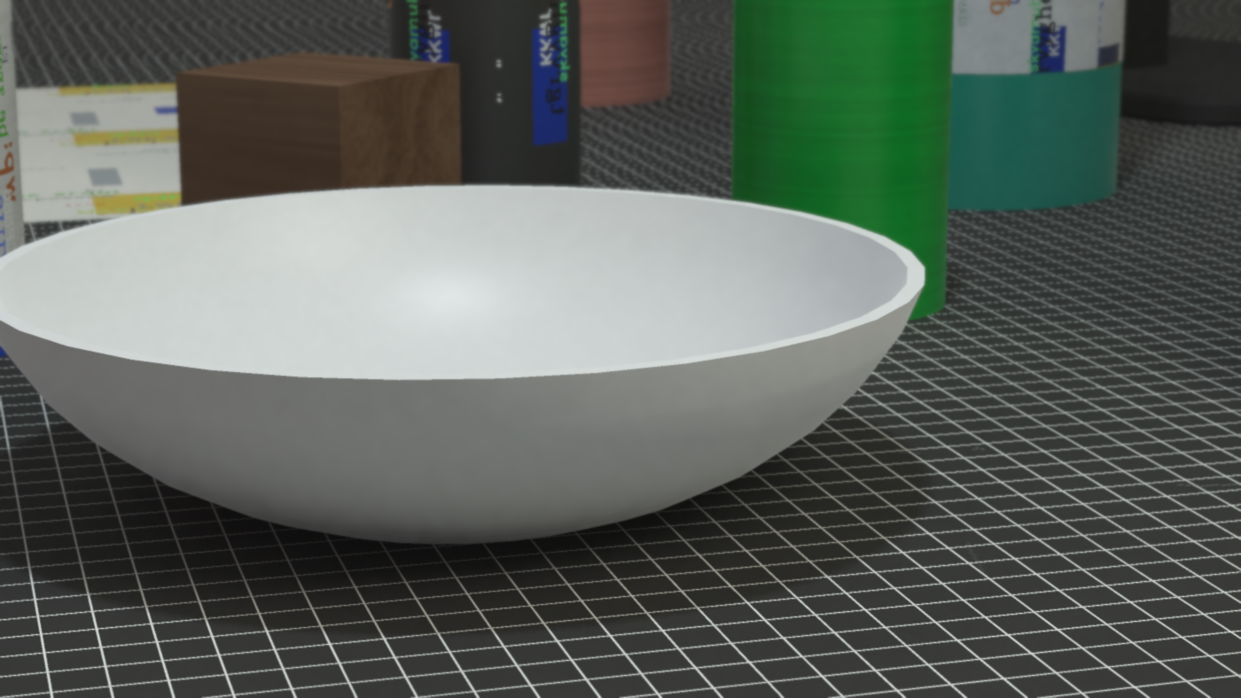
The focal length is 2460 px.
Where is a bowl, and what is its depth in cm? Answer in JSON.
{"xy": [453, 316], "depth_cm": 51.1}
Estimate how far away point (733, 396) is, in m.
0.38
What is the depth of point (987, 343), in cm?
55.8
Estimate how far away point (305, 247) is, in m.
0.51
